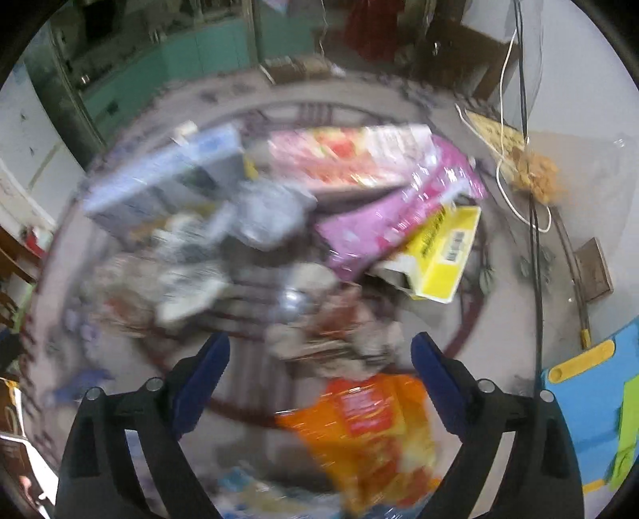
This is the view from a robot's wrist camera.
Need depth of the spot at pixel (440, 317) from the camera. Reply in plain English. Answer: Somewhere near 7.6 inches.
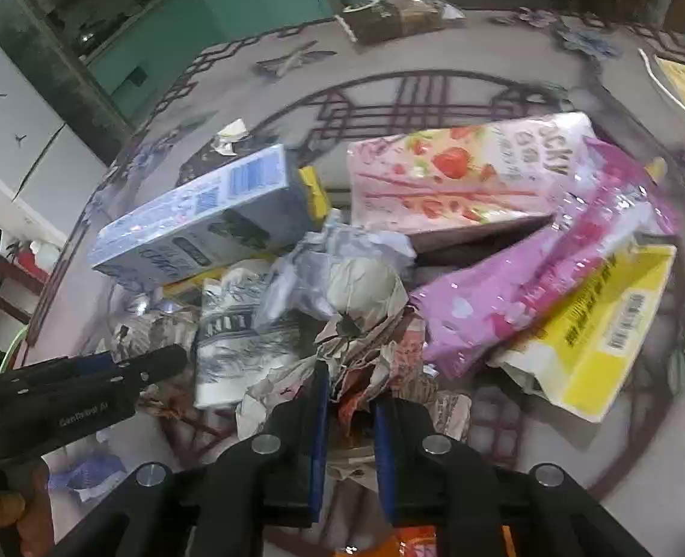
Need depth of the spot at pixel (516, 296) from the camera. Reply in plain English. Answer: Somewhere near 6.5 inches.
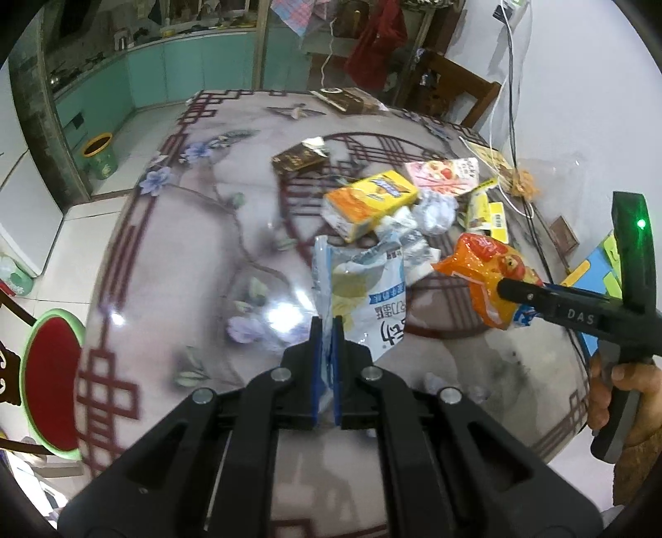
Need depth of the spot at pixel (371, 460) from the camera. Reply in plain English. Answer: Somewhere near 7.0 inches.
